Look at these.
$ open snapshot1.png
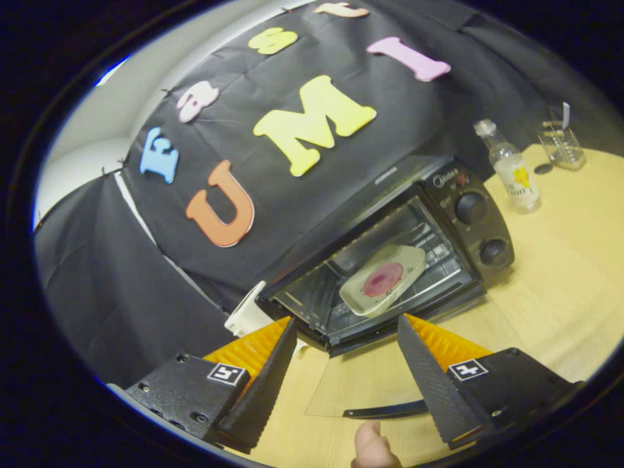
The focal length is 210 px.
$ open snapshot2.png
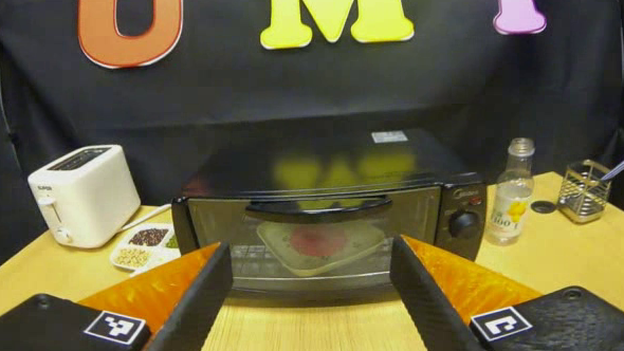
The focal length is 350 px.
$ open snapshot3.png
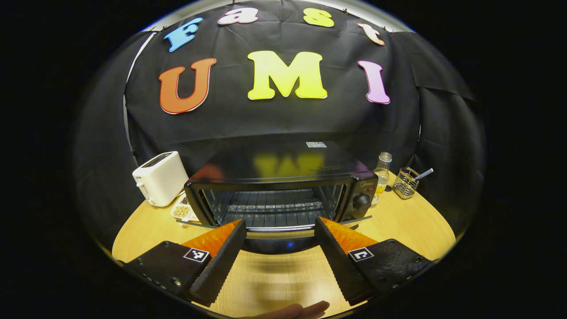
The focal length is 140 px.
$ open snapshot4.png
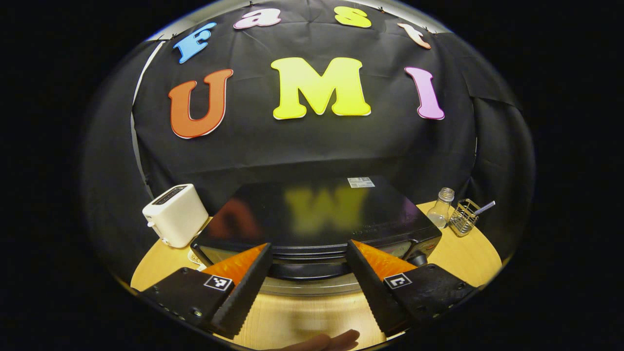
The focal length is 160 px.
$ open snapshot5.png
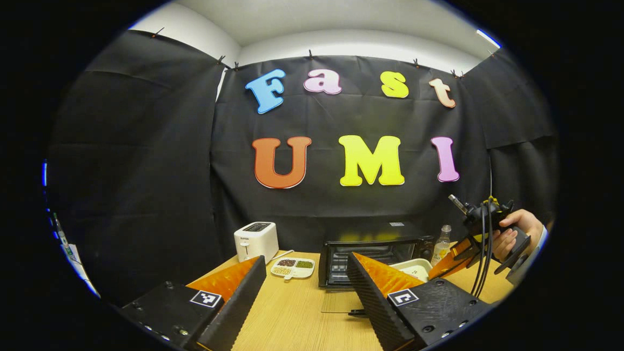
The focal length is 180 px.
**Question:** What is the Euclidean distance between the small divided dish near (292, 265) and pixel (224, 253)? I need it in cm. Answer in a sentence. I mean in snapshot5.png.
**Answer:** The vector from the small divided dish near (292, 265) to pixel (224, 253) has a length of 53.8 cm.

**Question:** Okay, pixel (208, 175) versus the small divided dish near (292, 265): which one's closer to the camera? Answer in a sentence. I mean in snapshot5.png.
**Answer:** Depth-wise, of pixel (208, 175) and the small divided dish near (292, 265), the nearer is the small divided dish near (292, 265).

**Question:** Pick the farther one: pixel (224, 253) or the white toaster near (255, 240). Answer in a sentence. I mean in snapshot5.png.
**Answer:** Of pixel (224, 253) and the white toaster near (255, 240), the camera is farther from pixel (224, 253).

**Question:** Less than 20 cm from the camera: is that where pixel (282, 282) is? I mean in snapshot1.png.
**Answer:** no

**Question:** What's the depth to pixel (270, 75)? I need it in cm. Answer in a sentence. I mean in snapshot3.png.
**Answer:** Relative to the camera, pixel (270, 75) sits at a depth of 43.8 cm.

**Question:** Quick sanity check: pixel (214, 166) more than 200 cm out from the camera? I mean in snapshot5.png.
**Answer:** no

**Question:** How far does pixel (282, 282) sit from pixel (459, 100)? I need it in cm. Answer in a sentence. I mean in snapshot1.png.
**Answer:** The 3D distance between pixel (459, 100) and pixel (282, 282) comes to 74.1 cm.

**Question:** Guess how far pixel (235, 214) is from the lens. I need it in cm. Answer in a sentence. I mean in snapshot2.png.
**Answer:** Measured from the camera, pixel (235, 214) is 35.0 cm away.

